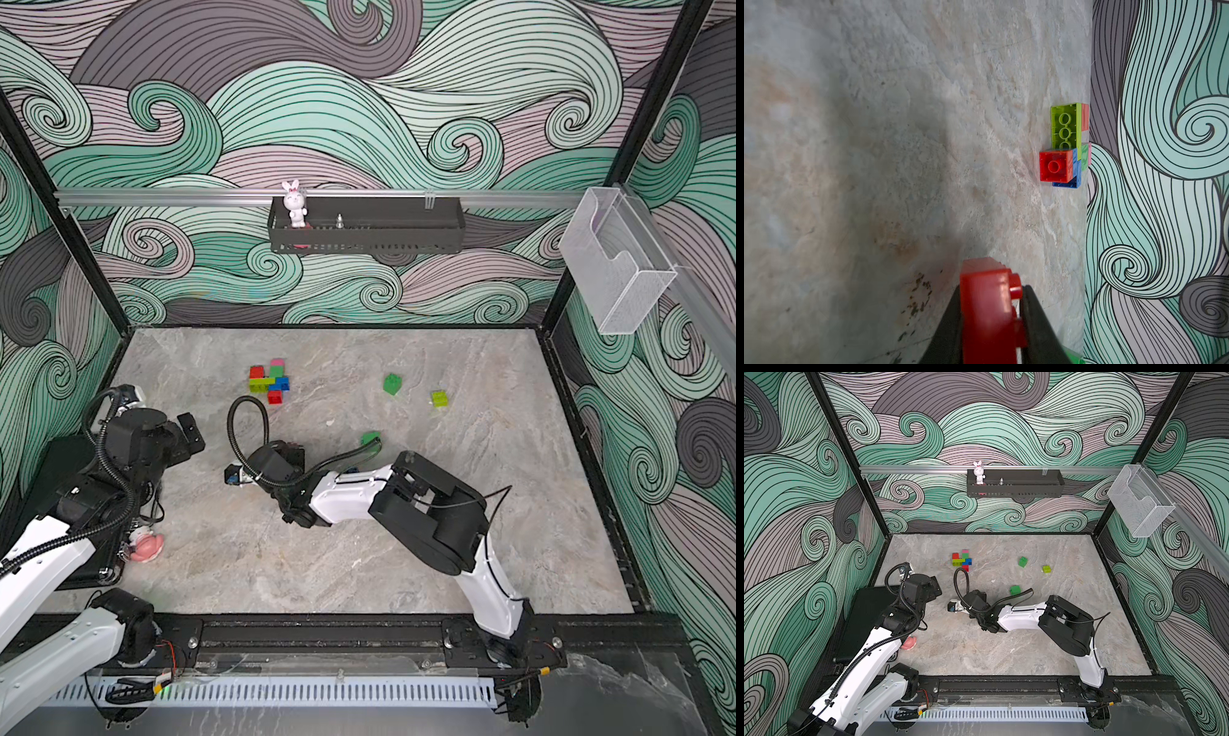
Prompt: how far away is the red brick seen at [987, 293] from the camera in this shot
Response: Its depth is about 74 mm.

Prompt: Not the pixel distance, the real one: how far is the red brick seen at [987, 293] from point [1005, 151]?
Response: Close to 124 mm.

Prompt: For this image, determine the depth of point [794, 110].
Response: I'd estimate 71 mm.

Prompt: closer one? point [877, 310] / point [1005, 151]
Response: Point [877, 310].

